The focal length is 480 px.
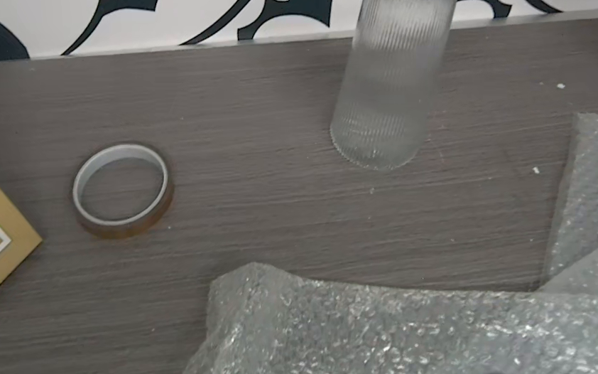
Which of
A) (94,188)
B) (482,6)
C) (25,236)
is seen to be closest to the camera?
(25,236)

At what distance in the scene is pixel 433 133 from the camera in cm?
48.9

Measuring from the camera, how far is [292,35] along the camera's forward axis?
597 mm

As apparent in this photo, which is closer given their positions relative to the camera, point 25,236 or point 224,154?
point 25,236

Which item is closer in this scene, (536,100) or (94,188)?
(94,188)

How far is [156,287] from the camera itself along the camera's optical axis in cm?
36.8

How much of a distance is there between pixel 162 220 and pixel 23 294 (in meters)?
0.119

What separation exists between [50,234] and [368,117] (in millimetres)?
287

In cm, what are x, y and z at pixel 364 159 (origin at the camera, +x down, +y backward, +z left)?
(-2.6, -45.4, -5.8)

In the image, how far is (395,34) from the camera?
1.154 feet

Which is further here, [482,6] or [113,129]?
[482,6]

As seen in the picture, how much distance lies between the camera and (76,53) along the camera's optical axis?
546 mm

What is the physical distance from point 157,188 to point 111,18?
0.231 metres

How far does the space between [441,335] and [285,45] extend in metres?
0.339

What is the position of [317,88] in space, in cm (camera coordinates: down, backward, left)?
(-10.2, -51.8, -1.8)

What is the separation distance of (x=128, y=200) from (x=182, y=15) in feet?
0.796

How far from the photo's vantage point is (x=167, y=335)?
1.146ft

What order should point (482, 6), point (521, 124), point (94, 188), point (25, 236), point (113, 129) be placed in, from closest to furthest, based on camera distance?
1. point (25, 236)
2. point (94, 188)
3. point (113, 129)
4. point (521, 124)
5. point (482, 6)

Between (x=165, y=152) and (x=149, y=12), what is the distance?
189 millimetres

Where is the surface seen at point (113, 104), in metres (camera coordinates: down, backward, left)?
(-0.082, -0.475, 0.195)

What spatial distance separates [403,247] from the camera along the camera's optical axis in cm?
41.2

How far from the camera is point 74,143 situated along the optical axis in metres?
0.440

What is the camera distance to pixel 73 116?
18.05 inches
